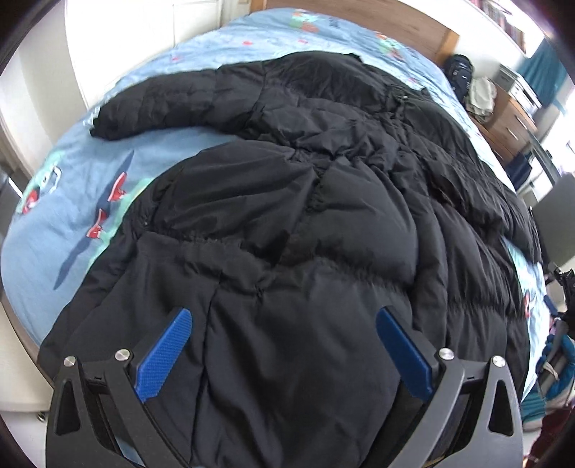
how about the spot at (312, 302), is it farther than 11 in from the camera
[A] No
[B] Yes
[A] No

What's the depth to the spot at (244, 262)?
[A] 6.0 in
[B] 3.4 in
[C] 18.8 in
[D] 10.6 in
[A] 6.0 in

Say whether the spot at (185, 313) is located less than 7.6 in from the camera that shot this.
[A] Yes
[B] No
[A] Yes

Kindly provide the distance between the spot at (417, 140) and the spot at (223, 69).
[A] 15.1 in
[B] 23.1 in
[A] 15.1 in

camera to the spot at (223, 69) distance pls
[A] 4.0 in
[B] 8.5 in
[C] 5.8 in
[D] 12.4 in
[D] 12.4 in

